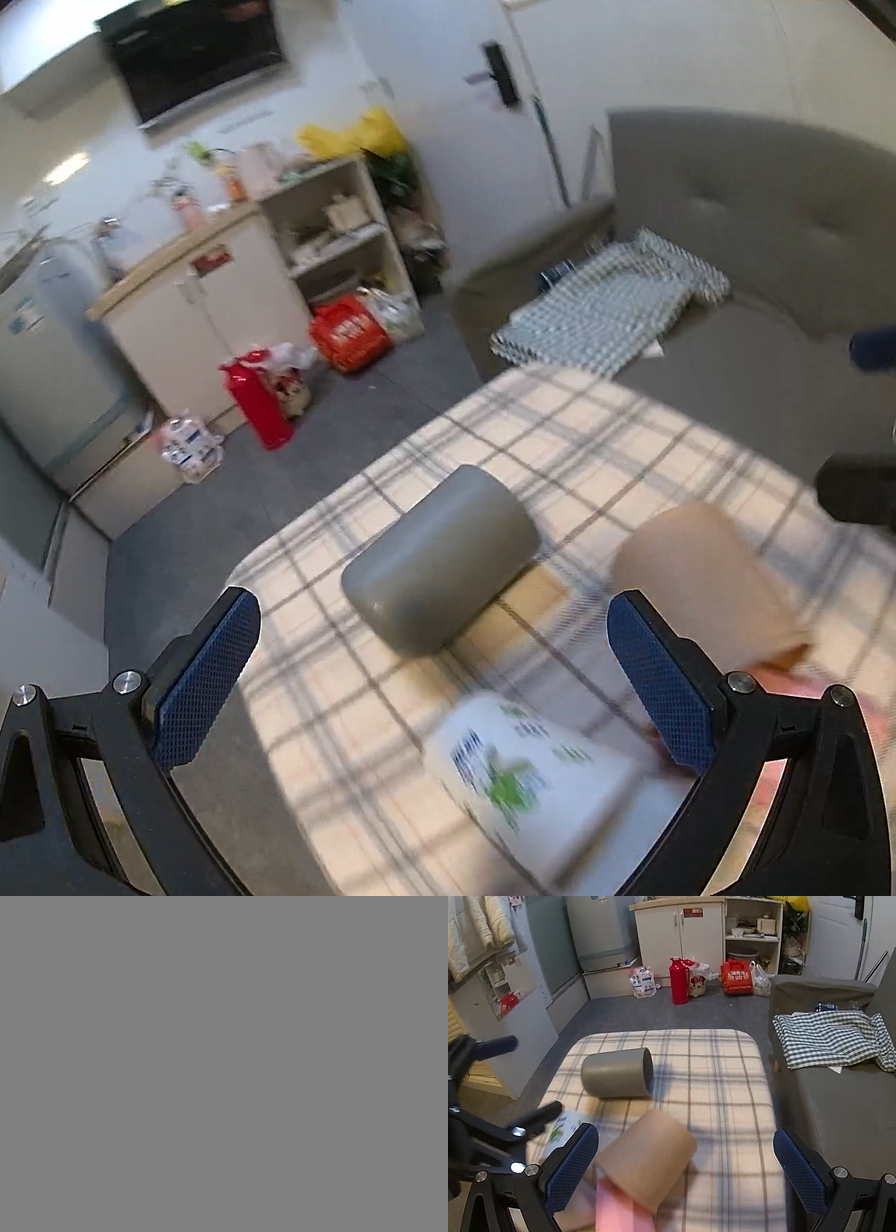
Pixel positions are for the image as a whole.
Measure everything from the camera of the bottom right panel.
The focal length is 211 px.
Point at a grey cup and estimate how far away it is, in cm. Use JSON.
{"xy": [618, 1073], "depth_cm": 28.1}
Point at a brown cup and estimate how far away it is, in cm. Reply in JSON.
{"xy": [649, 1160], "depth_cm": 17.5}
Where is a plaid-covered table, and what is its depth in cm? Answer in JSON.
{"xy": [721, 1082], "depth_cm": 33.0}
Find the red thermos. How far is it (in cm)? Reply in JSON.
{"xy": [679, 980], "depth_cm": 142.6}
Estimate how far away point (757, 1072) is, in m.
0.338
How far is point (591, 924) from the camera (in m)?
1.300
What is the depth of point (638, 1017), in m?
1.483
